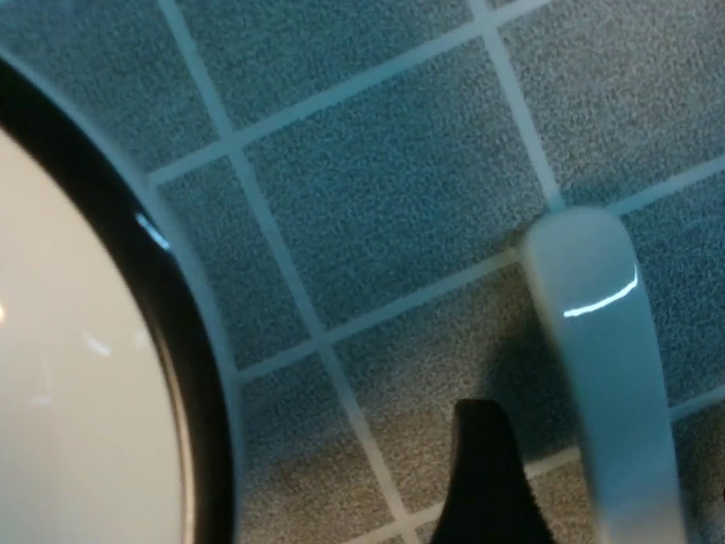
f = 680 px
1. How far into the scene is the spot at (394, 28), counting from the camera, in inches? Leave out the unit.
4.2
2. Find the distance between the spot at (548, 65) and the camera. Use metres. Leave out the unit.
0.107
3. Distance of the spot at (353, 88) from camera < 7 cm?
No
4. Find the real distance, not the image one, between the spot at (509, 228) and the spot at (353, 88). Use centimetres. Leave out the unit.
3.3
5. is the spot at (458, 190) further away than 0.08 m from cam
Yes
